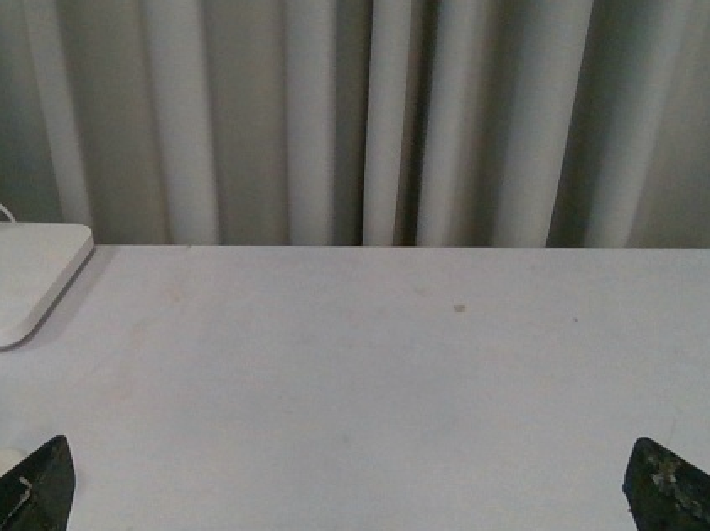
The distance from the camera to the spot at pixel <7, 314> comes out to 16.1 in.
By my estimate, the spot at pixel <196, 110> is 20.9 in from the camera.
Of the pair the spot at pixel <225, 289> and the spot at pixel <473, 149>, the one farther out is the spot at pixel <473, 149>.
The spot at pixel <88, 494> lies at roughly 12.1 in from the camera.
The spot at pixel <7, 71> and the spot at pixel <473, 149> are 15.2 in apart.
